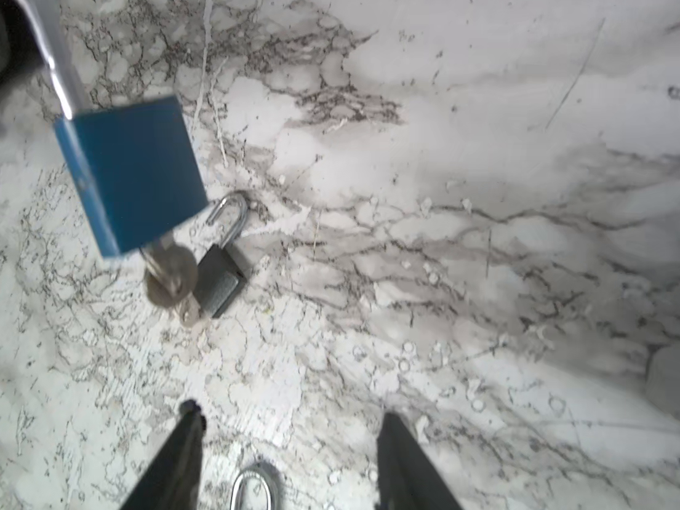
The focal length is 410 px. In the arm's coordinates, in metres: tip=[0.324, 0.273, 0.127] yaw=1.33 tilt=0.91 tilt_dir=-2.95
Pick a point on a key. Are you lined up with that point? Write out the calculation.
Key: pixel (171, 272)
Going straight down, the gripper lands at: (405, 395)
Gap right in the picture ~ -0.036 m
Gap up in the picture ~ 0.038 m
Picture right, in the arm's axes = (cos(yaw), sin(yaw)) = (cos(1.33), sin(1.33)) = (0.238, 0.971)
Picture up, in the arm's axes = (-sin(yaw), cos(yaw)) = (-0.971, 0.238)
Move = gap right * picture right + gap up * picture up = -0.036 * (0.238, 0.971) + 0.038 * (-0.971, 0.238) = (-0.045, -0.026) m
New position = tip + move = (0.324, 0.273) + (-0.045, -0.026) = (0.279, 0.247) m
Length of the move = sqrt((-0.045)**2 + (-0.026)**2) = 0.052 m
Lined up (within 0.02 m)? 0.052 >= 0.02, so no
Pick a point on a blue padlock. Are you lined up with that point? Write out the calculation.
Blue padlock: pixel (136, 174)
Going straight down, the gripper lands at: (405, 395)
Gap right in the picture ~ -0.032 m
Gap up in the picture ~ 0.058 m
Picture right, in the arm's axes = (cos(yaw), sin(yaw)) = (cos(1.33), sin(1.33)) = (0.238, 0.971)
Picture up, in the arm's axes = (-sin(yaw), cos(yaw)) = (-0.971, 0.238)
Move = gap right * picture right + gap up * picture up = -0.032 * (0.238, 0.971) + 0.058 * (-0.971, 0.238) = (-0.064, -0.017) m
New position = tip + move = (0.324, 0.273) + (-0.064, -0.017) = (0.260, 0.256) m
Length of the move = sqrt((-0.064)**2 + (-0.017)**2) = 0.066 m
Lined up (within 0.02 m)? 0.066 >= 0.02, so no
